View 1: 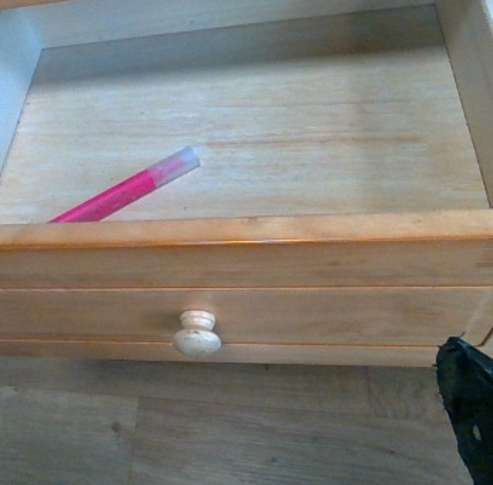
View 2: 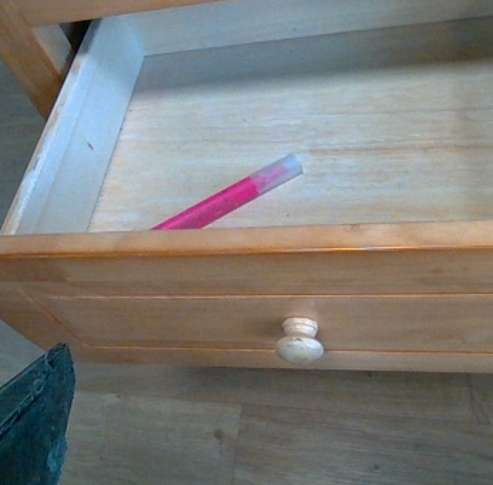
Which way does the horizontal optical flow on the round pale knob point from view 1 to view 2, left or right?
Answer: right
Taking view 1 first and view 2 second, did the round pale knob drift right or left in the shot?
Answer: right
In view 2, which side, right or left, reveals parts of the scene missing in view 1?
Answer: left
